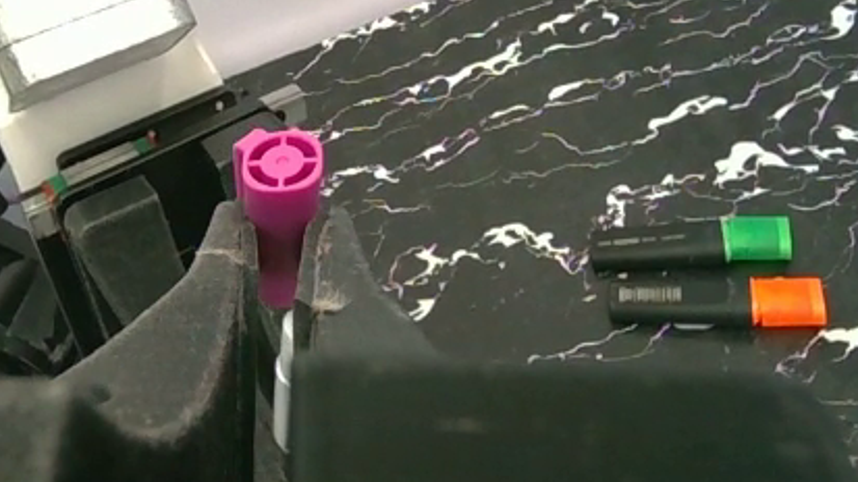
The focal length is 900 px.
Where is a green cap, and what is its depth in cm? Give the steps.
Pixel: (755, 235)
Edges: (724, 238), (790, 238)
Apparent size = 790 - 724 = 66 px
Physical size: about 3.4 cm
Distance from the camera = focal length * physical size / apparent size = 900 * 3.4 / 66 = 46.4 cm
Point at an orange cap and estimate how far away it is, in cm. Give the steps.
Pixel: (786, 296)
Edges: (751, 302), (823, 302)
Apparent size = 823 - 751 = 72 px
Physical size: about 3.5 cm
Distance from the camera = focal length * physical size / apparent size = 900 * 3.5 / 72 = 43.8 cm
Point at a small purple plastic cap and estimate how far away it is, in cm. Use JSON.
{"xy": [279, 156], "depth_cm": 13.7}
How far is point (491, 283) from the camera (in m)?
0.539
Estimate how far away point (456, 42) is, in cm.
69.6
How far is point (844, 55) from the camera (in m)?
0.577
